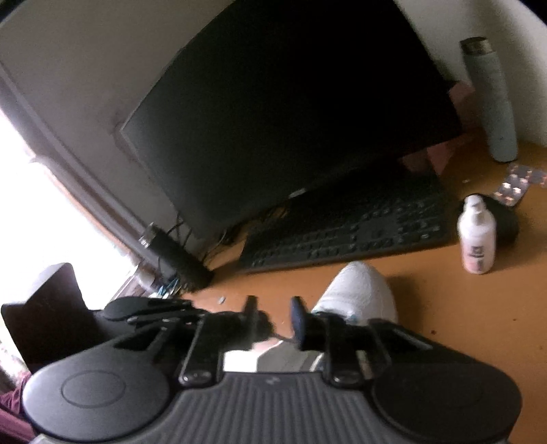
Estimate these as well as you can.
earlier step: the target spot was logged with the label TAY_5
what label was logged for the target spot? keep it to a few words TAY_5
How much is the distance from the black keyboard at <349, 232> to the orange-brown wooden bench at <462, 307> in inches? Tell me briefly. Straight line: 8.8 inches.
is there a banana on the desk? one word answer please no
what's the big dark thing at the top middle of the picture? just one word monitor
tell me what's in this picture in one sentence a black gripper is reaching over a wooden desk that has a dark monitor, a black keyboard, a small white bottle and a few other items on it.
